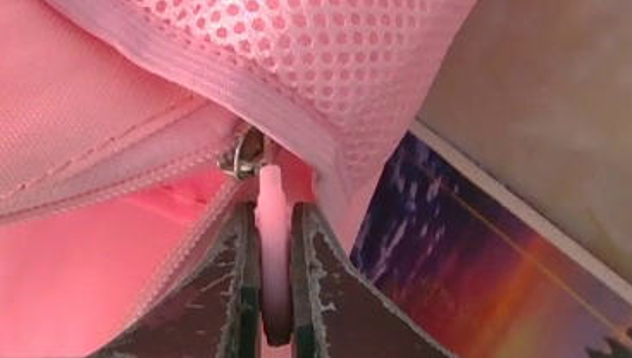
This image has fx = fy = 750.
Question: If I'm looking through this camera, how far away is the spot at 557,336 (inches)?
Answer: about 8 inches

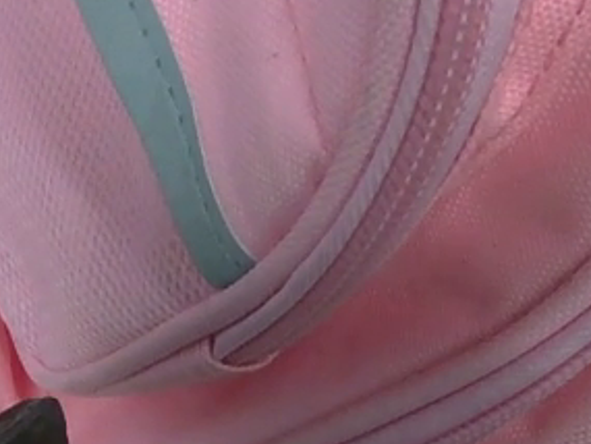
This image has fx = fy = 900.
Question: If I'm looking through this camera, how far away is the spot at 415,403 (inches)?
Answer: about 4 inches

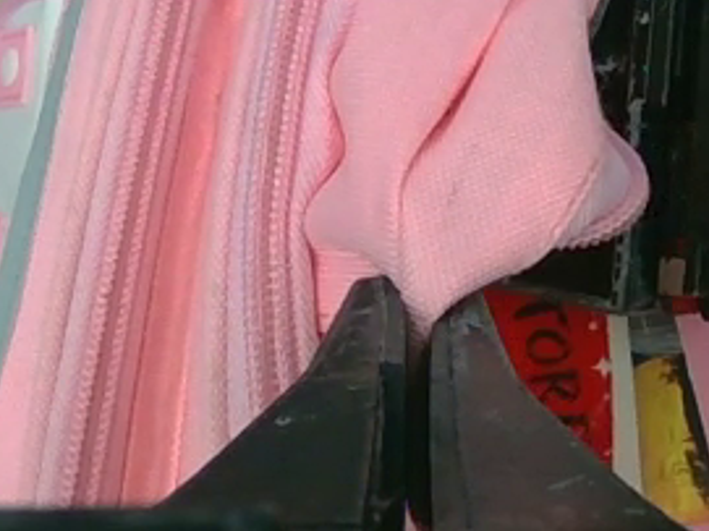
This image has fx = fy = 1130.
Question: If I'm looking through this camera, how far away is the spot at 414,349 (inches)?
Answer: about 5 inches

